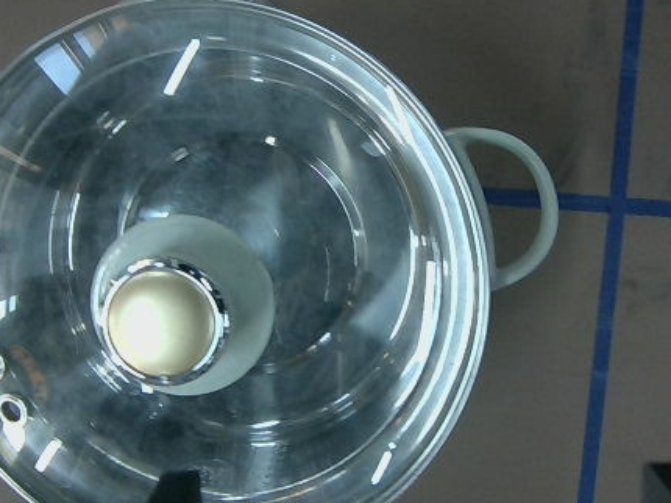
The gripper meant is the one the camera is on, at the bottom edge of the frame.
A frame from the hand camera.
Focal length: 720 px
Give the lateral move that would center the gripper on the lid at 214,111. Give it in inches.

left by 3.3 inches

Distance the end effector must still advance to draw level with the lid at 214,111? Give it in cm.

19.2 centimetres

